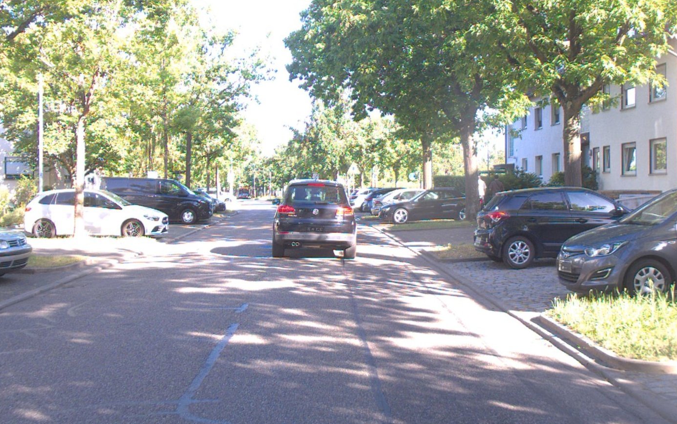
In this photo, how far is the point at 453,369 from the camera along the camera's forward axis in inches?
269

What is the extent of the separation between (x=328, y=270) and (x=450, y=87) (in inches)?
740

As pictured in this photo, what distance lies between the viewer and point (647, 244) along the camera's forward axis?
32.9ft

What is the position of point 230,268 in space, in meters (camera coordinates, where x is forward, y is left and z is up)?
(14.82, 2.02, -1.00)

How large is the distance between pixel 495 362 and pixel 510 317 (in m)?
2.74

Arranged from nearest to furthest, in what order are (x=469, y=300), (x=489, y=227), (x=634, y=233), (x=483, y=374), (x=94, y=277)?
(x=483, y=374), (x=634, y=233), (x=469, y=300), (x=94, y=277), (x=489, y=227)

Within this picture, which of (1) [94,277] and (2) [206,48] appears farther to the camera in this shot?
(2) [206,48]

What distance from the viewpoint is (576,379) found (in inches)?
257

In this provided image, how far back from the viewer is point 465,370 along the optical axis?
6.81m

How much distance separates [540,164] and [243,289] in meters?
39.2

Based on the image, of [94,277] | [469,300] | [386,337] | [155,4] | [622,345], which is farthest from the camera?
[155,4]

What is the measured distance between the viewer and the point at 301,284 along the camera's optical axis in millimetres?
12393

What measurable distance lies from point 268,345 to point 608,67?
12043 mm

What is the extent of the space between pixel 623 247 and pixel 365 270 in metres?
5.59

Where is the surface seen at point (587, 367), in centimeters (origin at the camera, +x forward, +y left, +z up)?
(713, -224, -133)

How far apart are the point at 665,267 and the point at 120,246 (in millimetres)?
14739

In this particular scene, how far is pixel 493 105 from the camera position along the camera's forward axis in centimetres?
2901

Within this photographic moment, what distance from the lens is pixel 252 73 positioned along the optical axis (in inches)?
1743

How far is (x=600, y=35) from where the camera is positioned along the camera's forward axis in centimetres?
1839

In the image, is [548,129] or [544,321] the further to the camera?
[548,129]

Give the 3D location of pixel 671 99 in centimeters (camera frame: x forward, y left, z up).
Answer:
(3081, -1305, 419)

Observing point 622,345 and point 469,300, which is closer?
point 622,345

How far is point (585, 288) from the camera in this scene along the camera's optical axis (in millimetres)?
10548
